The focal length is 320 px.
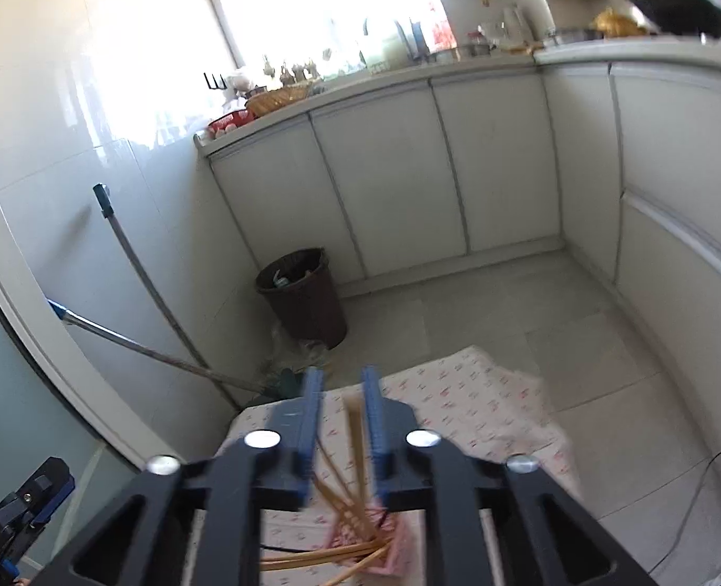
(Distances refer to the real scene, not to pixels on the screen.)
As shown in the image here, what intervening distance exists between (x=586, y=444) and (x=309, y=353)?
840mm

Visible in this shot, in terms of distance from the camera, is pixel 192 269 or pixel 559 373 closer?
pixel 559 373

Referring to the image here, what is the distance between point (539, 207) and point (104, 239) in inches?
53.11

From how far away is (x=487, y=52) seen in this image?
2.932ft

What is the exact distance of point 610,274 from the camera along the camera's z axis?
0.787 meters

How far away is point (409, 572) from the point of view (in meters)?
0.281

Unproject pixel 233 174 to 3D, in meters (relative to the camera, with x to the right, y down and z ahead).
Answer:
(-0.450, -0.427, 1.038)

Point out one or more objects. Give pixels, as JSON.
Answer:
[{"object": "cable", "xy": [698, 489]}, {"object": "blurred chopstick", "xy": [355, 430]}]

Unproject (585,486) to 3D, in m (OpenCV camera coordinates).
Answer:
(0.478, 0.398, 0.461)

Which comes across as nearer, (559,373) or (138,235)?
(138,235)

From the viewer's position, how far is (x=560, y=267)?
1.075 metres

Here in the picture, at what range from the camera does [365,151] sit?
3.234 feet

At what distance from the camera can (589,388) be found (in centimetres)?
64.8

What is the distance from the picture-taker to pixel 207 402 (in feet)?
2.543

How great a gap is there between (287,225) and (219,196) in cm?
27.8

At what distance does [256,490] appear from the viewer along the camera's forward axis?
63 mm

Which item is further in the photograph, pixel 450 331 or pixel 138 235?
pixel 450 331

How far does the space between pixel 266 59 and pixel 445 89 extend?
3.253 ft
